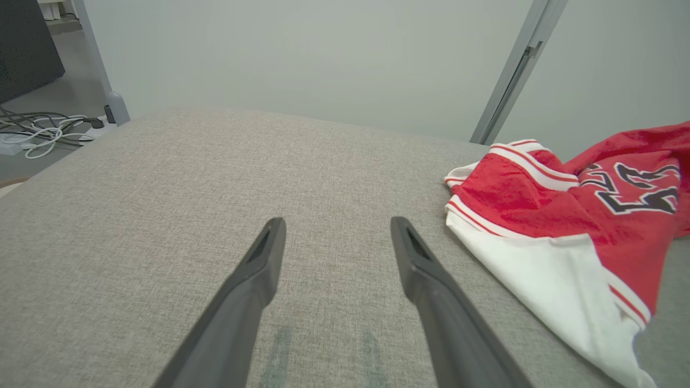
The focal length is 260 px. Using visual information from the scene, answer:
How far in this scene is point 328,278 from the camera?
17.6 centimetres

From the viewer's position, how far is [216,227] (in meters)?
0.199

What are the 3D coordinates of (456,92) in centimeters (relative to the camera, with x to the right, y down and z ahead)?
(26.9, -27.6, 63.1)

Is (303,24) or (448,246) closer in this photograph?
(448,246)

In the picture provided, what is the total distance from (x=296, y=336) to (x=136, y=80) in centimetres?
83.8

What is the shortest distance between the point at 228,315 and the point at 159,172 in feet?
0.784

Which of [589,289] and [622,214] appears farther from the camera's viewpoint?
[622,214]

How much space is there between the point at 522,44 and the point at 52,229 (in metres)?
0.804

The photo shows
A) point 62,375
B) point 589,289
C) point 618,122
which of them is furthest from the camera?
point 618,122

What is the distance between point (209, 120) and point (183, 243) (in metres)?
0.234

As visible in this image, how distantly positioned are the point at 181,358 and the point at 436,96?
27.87 inches

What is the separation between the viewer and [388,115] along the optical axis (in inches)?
26.70

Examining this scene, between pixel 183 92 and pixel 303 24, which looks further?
pixel 183 92

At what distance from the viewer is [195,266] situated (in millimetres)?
173

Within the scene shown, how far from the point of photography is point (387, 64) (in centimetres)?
60.4

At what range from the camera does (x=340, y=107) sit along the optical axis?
26.59 inches

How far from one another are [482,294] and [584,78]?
0.716m

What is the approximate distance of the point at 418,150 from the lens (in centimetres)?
34.8

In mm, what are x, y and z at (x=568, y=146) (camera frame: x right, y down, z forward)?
(603, -164, 695)

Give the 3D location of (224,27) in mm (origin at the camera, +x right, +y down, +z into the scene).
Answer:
(-270, -404, 579)

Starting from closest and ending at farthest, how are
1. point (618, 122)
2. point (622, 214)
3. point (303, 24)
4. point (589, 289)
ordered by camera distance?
point (589, 289)
point (622, 214)
point (303, 24)
point (618, 122)

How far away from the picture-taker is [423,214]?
0.236 m

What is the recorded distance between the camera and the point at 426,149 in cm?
35.6
